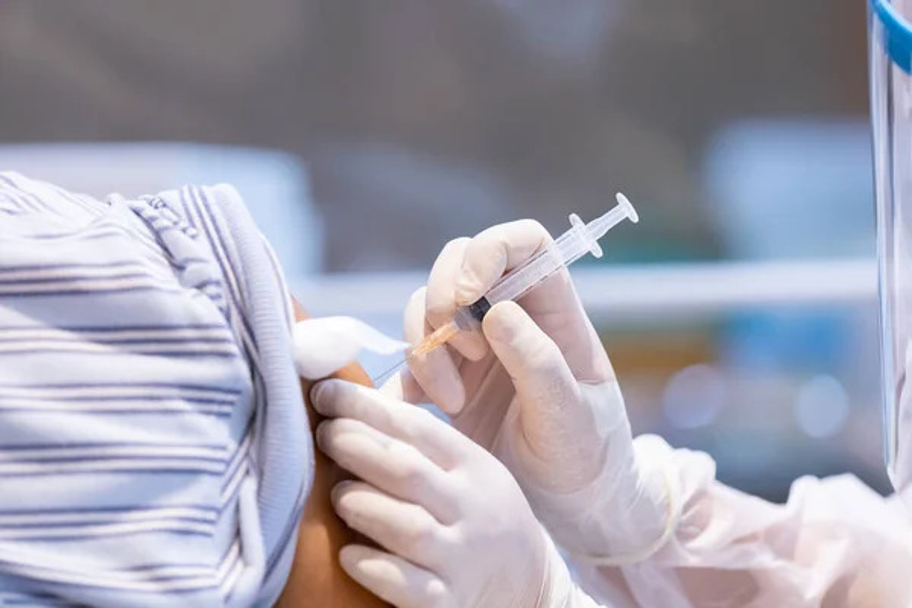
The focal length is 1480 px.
[request] So how far away from us is the white latex glove @ (540, 400) in this picture? (in cm) Reply in plain English.
[reply] The distance between the lens and the white latex glove @ (540, 400) is 65.1 cm.
